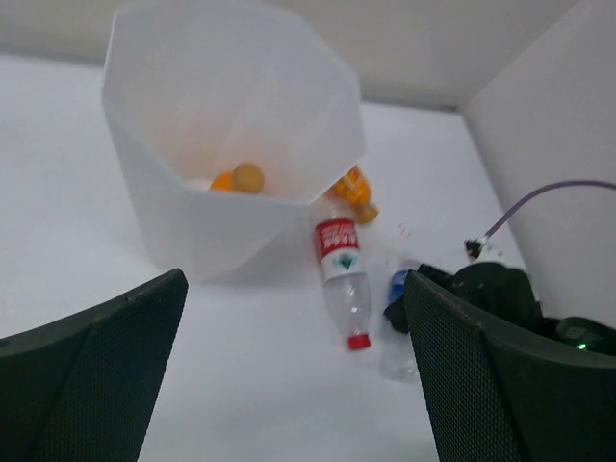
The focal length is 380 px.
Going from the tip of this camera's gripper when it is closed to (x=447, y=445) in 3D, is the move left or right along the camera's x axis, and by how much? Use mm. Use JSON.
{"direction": "right", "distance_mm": 43}

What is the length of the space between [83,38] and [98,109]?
11.0 cm

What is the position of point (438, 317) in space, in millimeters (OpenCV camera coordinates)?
(37, 23, 107)

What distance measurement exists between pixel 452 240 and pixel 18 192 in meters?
0.70

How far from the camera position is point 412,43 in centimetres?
69.7

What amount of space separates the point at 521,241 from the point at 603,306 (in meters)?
0.20

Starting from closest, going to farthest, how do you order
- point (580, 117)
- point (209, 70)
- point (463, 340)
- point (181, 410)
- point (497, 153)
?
point (463, 340), point (209, 70), point (181, 410), point (580, 117), point (497, 153)

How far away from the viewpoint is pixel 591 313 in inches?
27.70

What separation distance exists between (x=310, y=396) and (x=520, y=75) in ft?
2.54

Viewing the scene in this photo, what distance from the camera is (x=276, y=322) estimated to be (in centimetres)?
53.0

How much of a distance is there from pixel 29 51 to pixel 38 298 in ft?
1.23

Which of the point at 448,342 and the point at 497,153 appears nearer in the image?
the point at 448,342

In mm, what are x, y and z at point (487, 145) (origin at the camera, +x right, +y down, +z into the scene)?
(422, -209, 885)

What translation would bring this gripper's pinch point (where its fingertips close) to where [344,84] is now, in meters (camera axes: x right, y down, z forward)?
(0.040, -0.158, 0.206)

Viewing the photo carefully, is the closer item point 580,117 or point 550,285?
point 580,117

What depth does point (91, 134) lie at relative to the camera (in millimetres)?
534

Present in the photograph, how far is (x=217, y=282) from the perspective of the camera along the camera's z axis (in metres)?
0.52

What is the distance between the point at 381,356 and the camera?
0.57 metres

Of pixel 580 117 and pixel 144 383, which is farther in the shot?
pixel 580 117

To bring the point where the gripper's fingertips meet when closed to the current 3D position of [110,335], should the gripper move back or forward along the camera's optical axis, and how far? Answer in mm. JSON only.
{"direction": "back", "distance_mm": 55}

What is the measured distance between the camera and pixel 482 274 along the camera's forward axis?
39.0 cm

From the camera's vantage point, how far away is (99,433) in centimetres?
9.0

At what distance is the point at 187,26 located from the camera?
34.3cm

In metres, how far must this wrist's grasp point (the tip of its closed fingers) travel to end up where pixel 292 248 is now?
0.44

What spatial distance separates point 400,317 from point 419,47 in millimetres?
511

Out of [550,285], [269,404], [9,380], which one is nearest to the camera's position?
[9,380]

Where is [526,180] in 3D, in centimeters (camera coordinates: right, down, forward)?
(46.8, -11.6, 80.5)
